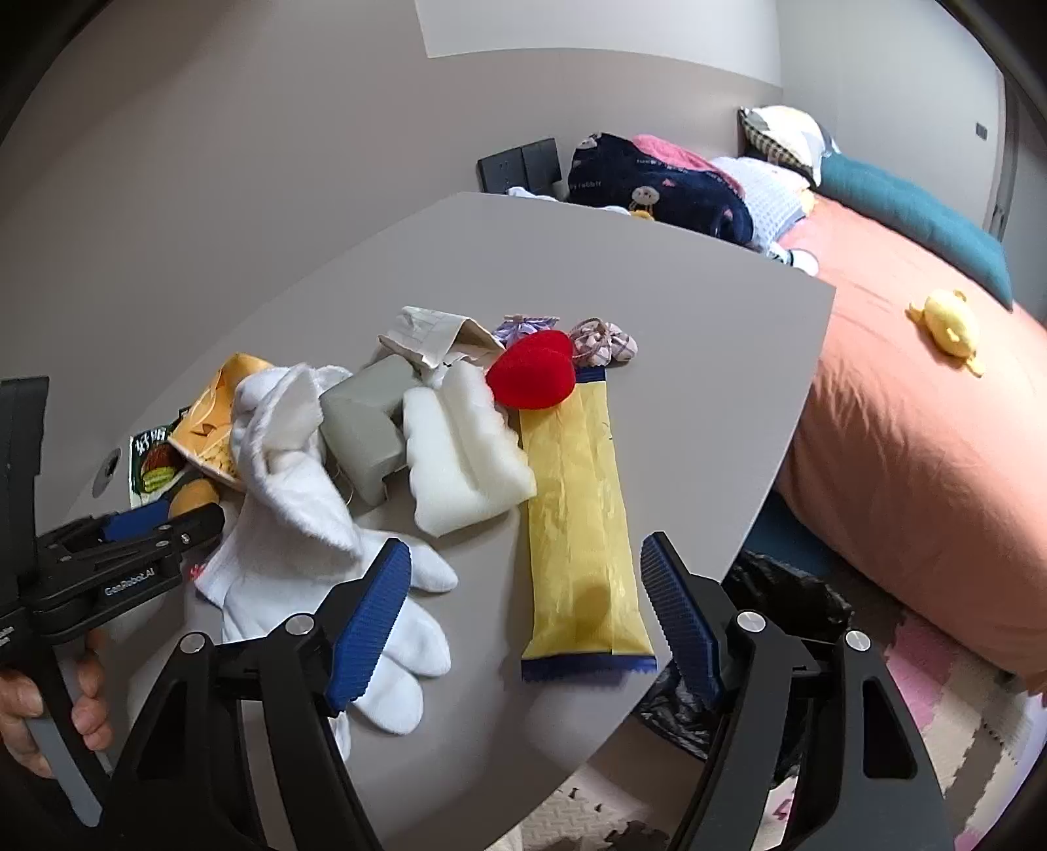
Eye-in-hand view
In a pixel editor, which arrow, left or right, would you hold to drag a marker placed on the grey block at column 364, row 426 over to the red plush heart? Right.
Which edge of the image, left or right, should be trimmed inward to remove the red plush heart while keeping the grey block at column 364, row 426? Right.
